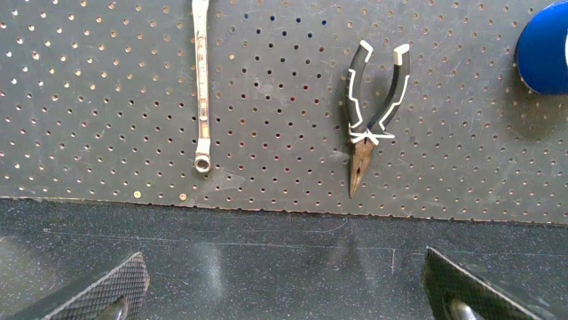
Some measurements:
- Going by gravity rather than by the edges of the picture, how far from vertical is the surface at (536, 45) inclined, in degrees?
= 13
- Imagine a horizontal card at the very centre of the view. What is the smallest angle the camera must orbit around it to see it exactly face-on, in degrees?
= 59
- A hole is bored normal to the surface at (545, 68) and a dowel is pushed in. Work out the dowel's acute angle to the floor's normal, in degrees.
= 57
